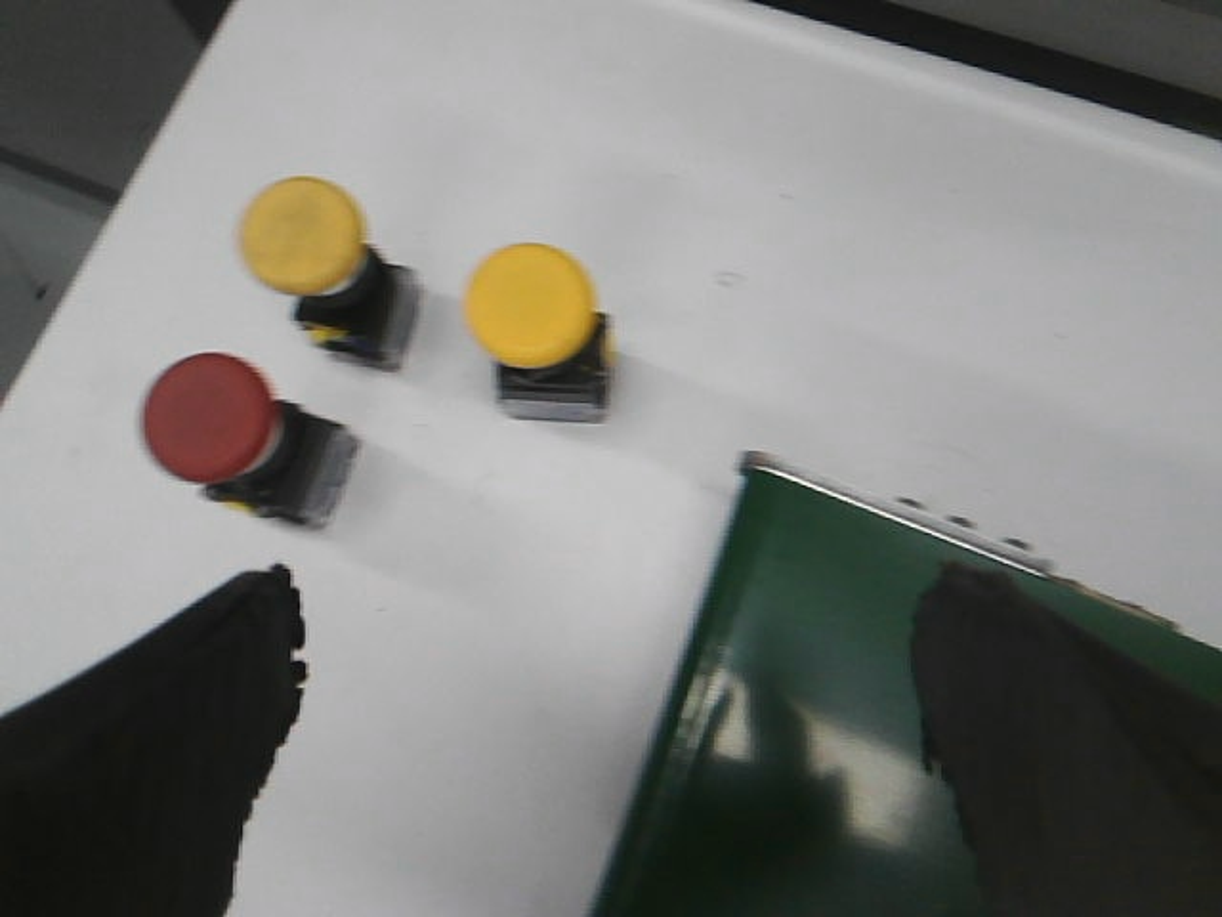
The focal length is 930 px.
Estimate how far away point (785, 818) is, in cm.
23.1
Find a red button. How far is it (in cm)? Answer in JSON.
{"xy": [210, 409], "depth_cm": 26.4}
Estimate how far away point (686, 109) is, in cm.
36.9
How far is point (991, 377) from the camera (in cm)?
32.9
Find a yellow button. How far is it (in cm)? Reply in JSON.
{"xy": [531, 316], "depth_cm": 26.5}
